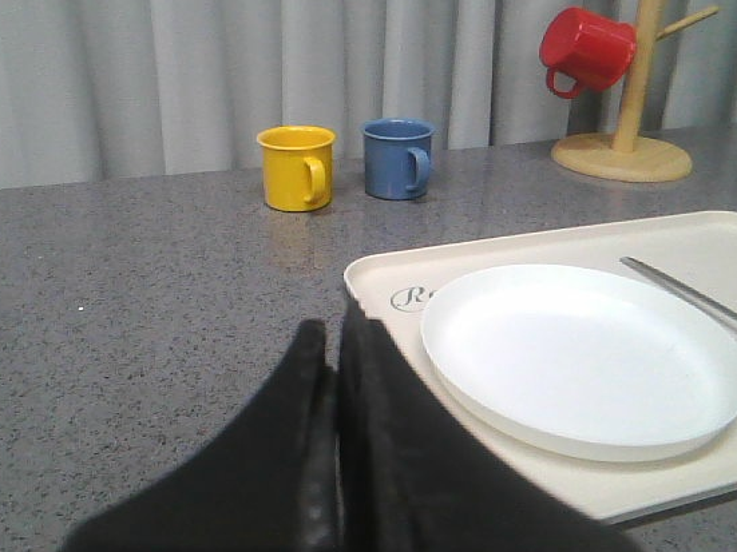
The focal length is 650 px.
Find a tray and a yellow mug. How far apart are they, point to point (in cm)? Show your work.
Tray: at (716, 251), depth ≈ 54.9 cm
Yellow mug: at (297, 151), depth ≈ 61.7 cm
Gap across the image ≈ 36.4 cm
Depth gap = 61.7 - 54.9 = 6.8 cm
Total distance = √(gap across the image² + depth gap²) = √(36.4² + 6.8²) = 37.0 cm
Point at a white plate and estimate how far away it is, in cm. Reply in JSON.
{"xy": [582, 362], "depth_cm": 40.3}
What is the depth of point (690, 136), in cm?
87.5
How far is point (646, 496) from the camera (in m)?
0.31
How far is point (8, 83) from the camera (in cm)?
67.2
